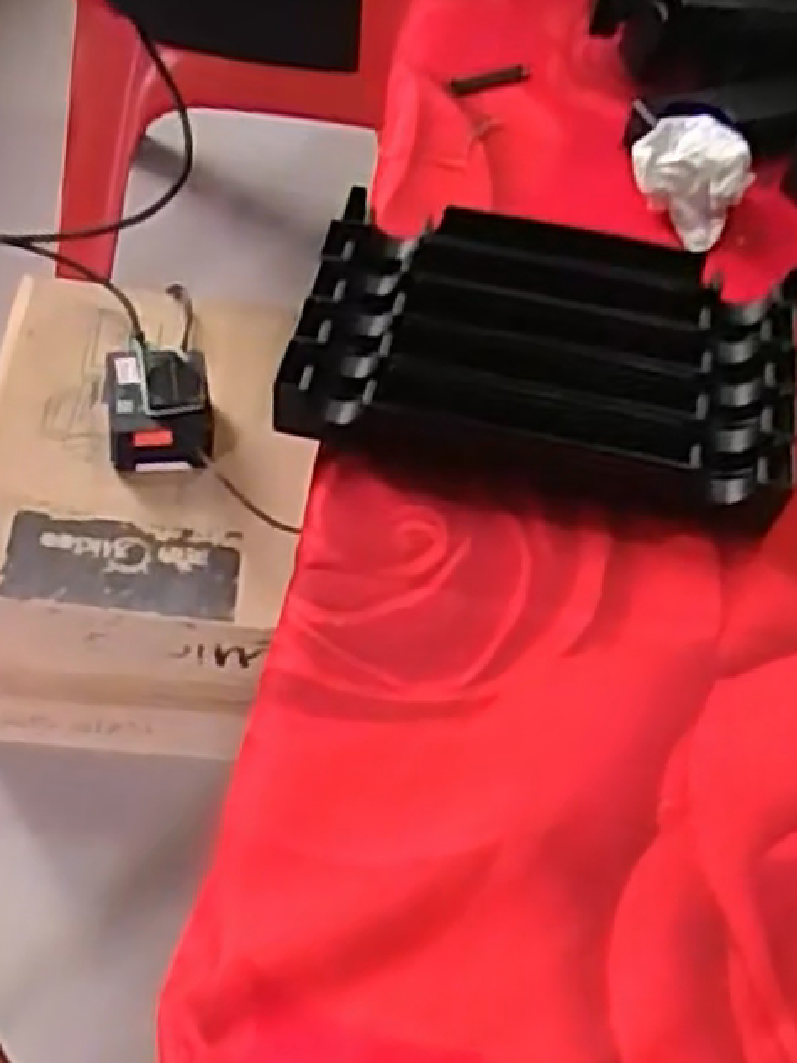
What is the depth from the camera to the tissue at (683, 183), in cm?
56.0
